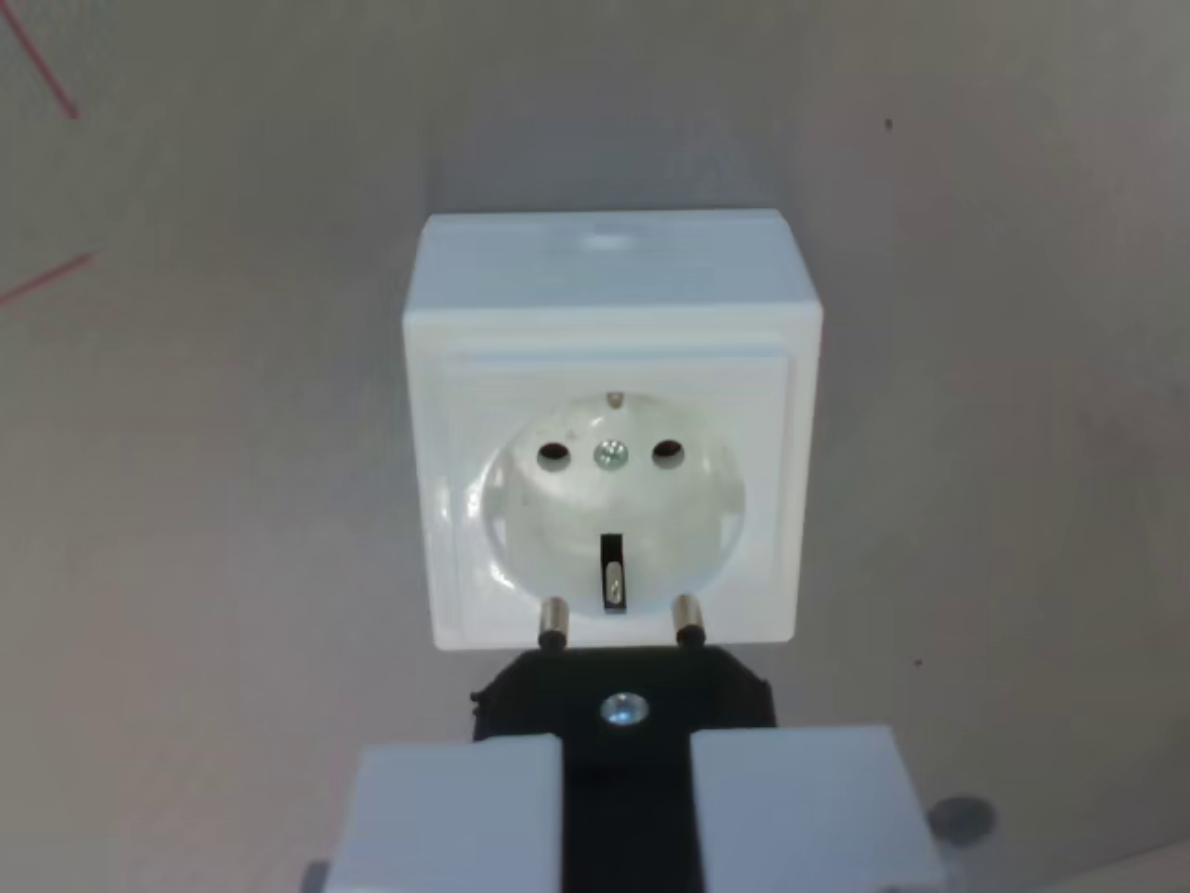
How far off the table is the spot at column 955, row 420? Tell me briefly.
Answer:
Its height is 0.0cm.
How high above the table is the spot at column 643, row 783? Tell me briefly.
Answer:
It's 12.2cm up.
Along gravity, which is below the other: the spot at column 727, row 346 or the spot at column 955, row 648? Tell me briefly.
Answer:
The spot at column 955, row 648 is lower.
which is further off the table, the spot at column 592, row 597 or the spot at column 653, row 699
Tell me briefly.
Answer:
It's the spot at column 653, row 699.
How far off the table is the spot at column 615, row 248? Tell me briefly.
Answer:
Its height is 2.2cm.
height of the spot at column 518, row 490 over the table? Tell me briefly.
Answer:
It's 4.2cm up.
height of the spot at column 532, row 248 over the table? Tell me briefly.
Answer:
Its height is 2.2cm.
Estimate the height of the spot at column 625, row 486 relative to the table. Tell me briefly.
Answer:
Its height is 3.4cm.
